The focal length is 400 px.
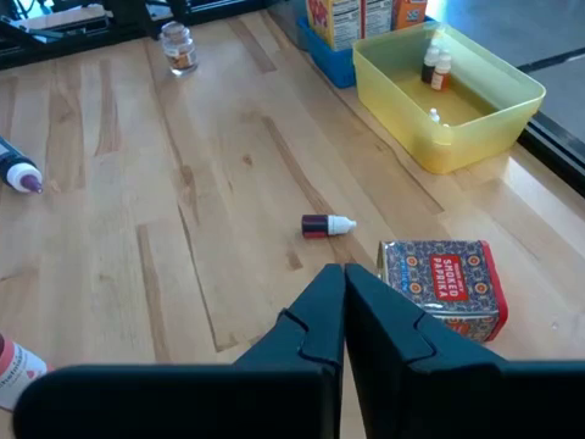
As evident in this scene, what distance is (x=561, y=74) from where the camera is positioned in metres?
1.91

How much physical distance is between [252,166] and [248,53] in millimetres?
249

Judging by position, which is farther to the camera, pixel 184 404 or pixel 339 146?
pixel 339 146

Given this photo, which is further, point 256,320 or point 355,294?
point 256,320

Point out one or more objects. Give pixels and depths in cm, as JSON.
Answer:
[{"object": "paprika tin", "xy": [443, 287], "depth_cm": 27.0}]

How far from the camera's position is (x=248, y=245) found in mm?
363

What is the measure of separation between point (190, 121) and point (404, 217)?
0.944 feet

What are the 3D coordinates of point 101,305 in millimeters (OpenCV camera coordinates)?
(-159, 72, 338)

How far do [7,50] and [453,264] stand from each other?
2.304ft

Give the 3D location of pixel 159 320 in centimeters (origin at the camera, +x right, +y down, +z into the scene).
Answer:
(-10.7, 8.1, 32.3)

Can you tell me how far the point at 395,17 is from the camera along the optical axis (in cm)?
47.4

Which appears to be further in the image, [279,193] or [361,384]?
[279,193]

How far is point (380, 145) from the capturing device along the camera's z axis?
17.06 inches

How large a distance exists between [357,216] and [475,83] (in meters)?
0.22

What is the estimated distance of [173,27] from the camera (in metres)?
0.54

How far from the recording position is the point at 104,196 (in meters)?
0.42

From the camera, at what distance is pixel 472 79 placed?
0.45 metres

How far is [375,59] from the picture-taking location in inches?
18.54
